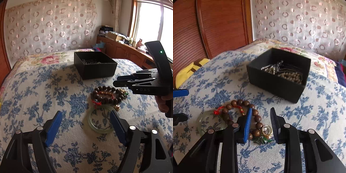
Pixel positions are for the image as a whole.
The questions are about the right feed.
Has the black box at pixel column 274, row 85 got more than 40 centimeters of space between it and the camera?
No
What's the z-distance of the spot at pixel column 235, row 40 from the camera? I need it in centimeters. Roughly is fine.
Around 100 centimeters
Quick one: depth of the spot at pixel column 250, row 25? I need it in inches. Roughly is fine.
Around 69 inches
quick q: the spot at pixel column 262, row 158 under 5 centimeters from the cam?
No
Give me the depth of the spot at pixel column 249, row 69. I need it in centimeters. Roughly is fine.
Around 18 centimeters
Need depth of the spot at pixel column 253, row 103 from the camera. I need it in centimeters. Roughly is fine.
Around 17 centimeters
